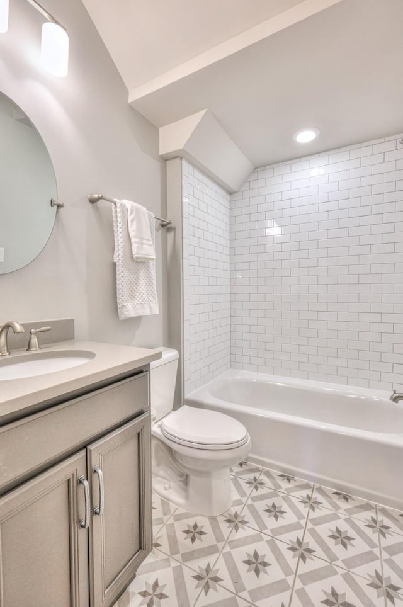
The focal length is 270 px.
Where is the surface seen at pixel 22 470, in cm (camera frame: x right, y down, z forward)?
(-43, 40, 66)

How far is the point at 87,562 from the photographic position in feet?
2.77

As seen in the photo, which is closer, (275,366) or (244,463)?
(244,463)

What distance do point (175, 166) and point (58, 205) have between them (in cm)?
102

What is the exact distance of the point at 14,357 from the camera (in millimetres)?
999

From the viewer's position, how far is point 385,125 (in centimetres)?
195

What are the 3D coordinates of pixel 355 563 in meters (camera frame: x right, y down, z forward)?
(0.67, 1.14, 1.20)

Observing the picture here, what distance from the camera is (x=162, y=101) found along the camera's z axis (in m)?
1.69

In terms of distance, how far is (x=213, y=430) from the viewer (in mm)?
1462

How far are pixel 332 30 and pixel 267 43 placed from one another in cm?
29

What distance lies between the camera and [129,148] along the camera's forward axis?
1.71 metres

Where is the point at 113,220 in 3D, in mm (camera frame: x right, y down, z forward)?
(-510, -477, 1579)

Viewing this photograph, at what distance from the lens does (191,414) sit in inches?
65.0

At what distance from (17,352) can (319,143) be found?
2.46m

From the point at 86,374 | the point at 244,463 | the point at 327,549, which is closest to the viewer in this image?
the point at 86,374

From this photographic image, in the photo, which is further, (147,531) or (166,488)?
(166,488)

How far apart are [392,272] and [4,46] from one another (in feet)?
8.43

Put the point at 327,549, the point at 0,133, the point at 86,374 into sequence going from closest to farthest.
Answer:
the point at 86,374, the point at 0,133, the point at 327,549

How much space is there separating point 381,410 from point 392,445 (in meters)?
0.58

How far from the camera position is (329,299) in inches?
91.4

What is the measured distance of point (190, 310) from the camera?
2.13m

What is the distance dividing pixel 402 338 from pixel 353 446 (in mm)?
965
